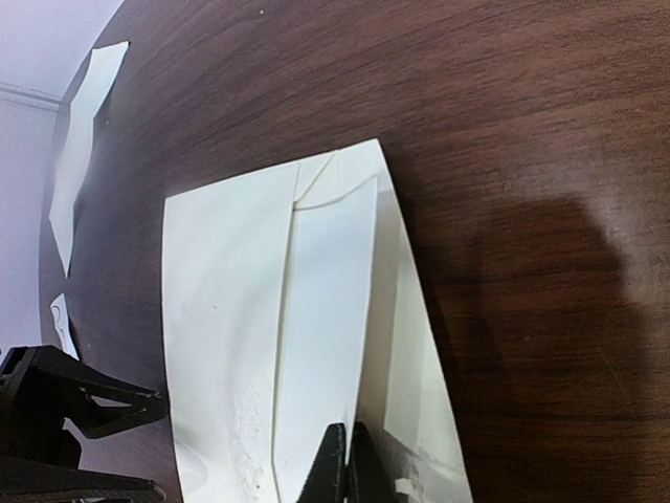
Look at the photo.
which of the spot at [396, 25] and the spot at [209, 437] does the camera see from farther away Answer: The spot at [209, 437]
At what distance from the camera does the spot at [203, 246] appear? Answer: 14.8 cm
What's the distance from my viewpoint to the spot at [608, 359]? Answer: 6.4 cm
